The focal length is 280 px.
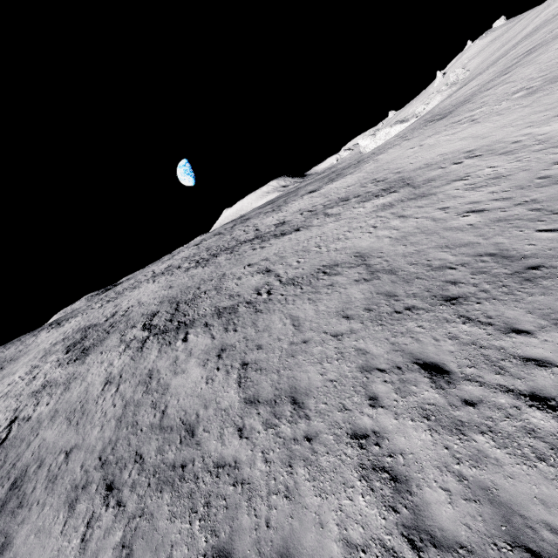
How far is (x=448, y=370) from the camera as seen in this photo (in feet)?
25.1

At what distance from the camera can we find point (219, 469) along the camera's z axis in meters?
8.01

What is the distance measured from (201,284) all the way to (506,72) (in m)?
44.2

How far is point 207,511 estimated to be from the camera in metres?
7.12

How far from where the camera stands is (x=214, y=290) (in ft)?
73.8

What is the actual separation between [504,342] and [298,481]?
6.61 m

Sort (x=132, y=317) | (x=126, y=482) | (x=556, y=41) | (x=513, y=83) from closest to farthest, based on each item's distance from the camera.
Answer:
(x=126, y=482)
(x=132, y=317)
(x=513, y=83)
(x=556, y=41)

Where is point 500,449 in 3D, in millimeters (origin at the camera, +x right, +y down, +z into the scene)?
(4527, 3491, 5715)

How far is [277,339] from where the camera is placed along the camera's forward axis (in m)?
12.4

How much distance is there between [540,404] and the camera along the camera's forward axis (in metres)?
6.09

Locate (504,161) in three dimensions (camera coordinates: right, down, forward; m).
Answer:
(13.73, -7.15, 17.00)

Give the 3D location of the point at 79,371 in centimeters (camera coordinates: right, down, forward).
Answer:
(-1425, 664, 1995)

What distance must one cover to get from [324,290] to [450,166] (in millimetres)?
15295

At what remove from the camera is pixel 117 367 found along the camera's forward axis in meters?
17.5

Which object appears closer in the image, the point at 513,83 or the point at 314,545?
the point at 314,545

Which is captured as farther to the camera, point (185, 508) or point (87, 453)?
point (87, 453)

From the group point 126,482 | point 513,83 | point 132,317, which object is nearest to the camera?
point 126,482

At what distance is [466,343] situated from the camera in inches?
321

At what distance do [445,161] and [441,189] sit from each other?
5.90 m

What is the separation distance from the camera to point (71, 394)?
17.0 m

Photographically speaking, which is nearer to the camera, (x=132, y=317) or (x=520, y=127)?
(x=520, y=127)

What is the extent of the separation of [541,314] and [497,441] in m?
4.24

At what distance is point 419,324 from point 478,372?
8.03 feet
